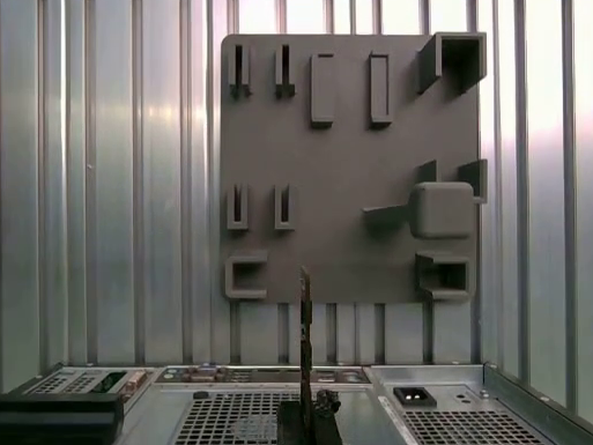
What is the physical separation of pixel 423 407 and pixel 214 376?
5.91 inches

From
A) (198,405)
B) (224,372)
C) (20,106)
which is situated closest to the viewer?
(198,405)

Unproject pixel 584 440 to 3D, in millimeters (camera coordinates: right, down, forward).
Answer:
(154, 117, 248)

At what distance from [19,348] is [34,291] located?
0.049 meters

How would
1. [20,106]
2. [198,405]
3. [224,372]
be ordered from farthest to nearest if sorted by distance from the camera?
[20,106] → [224,372] → [198,405]

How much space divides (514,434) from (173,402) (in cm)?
21.0

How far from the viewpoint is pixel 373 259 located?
0.372m

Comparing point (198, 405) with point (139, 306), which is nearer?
point (198, 405)

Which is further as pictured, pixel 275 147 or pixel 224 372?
pixel 275 147

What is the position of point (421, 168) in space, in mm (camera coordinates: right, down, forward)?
(98, -43, 367)

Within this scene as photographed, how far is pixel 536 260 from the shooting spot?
382mm

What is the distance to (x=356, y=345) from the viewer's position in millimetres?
376

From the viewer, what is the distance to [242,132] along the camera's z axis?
1.207 ft

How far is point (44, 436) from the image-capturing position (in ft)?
0.715

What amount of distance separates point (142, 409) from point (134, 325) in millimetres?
106

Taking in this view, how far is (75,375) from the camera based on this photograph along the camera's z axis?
334 mm

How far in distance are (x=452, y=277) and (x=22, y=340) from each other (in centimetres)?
34.8

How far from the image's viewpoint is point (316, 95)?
0.360m

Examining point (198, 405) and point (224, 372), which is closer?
point (198, 405)

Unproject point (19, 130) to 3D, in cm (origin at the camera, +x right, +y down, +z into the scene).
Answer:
(-22.8, -7.6, 36.5)

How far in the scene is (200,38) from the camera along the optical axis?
37.4 cm

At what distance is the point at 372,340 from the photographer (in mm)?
376

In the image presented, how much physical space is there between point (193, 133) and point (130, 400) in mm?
207
